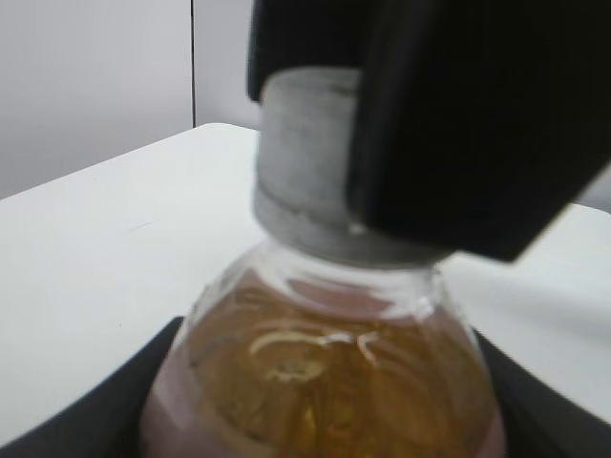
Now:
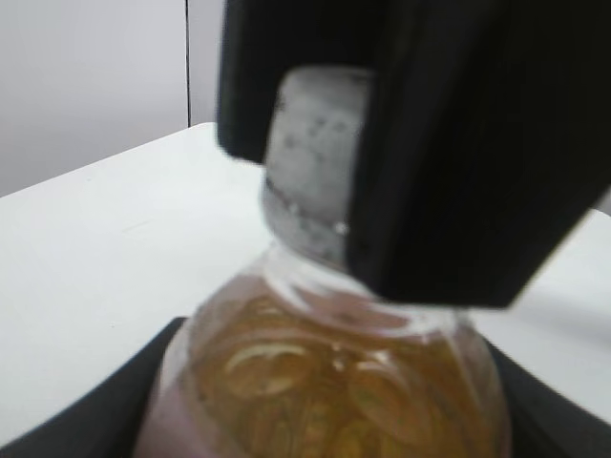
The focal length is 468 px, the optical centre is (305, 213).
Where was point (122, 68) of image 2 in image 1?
[127, 69]
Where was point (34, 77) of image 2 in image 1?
[41, 79]
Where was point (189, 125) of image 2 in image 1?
[194, 125]
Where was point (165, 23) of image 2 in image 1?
[169, 25]
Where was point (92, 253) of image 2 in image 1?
[98, 250]
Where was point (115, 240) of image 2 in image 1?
[121, 238]
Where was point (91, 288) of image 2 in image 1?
[97, 284]
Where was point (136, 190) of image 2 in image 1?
[141, 189]
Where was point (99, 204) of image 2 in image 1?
[105, 203]
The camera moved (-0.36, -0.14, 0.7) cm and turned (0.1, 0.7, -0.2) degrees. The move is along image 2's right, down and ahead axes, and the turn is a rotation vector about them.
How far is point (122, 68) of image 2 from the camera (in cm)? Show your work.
Match in image 1: (127, 69)
Lens distortion: small
Corrected for the turn = (127, 69) rotated by (-0.1, -0.7, 0.2) degrees = (121, 69)
Disparity in x = 121 - 122 = -1 px, too small to triangulate
Depth: about 55.6 cm
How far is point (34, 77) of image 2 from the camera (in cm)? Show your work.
Match in image 1: (41, 79)
Lens distortion: small
Corrected for the turn = (41, 79) rotated by (-0.1, -0.7, 0.2) degrees = (34, 78)
Disparity in y = 78 - 77 = 1 px, too small to triangulate
Depth: about 47.5 cm
